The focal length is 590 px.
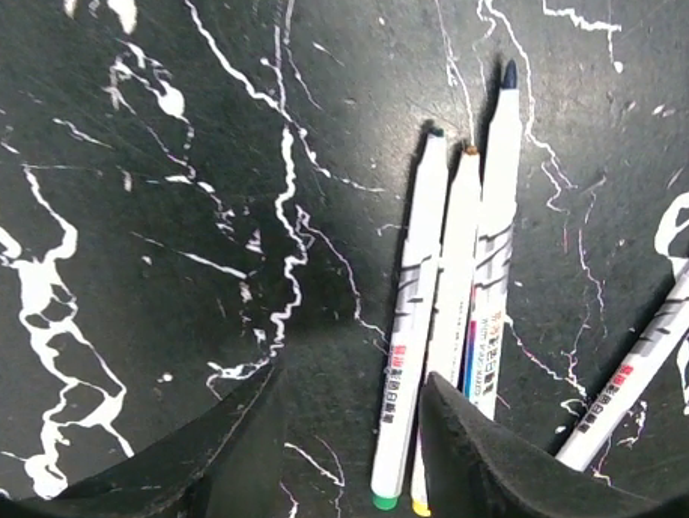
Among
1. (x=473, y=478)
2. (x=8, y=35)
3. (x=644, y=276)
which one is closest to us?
(x=473, y=478)

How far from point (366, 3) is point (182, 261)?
0.265 ft

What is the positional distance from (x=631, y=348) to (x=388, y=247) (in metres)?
0.09

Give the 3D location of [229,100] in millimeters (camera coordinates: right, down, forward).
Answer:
(-28, -38, 147)

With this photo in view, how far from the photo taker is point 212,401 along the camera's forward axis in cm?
18.4

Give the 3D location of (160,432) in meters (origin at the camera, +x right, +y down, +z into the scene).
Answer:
(-0.059, 0.056, 0.187)

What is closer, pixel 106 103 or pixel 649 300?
pixel 106 103

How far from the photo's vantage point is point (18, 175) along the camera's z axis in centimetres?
14.9

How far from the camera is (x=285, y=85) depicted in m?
0.15

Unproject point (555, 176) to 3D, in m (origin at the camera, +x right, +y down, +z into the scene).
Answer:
(0.059, -0.023, 0.164)

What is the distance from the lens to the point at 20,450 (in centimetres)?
18.4

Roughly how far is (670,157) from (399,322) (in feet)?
0.29

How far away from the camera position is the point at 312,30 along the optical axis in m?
0.14

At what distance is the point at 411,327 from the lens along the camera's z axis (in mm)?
170

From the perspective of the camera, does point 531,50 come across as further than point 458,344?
No

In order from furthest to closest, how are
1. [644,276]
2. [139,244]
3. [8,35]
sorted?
[644,276] > [139,244] > [8,35]

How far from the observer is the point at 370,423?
195 millimetres

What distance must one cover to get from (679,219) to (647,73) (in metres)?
0.05

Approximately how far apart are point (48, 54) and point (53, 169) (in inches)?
1.06

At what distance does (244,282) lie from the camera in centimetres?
16.8

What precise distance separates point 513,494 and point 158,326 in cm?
12.8

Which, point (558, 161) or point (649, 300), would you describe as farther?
point (649, 300)

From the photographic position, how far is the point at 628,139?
0.16 metres
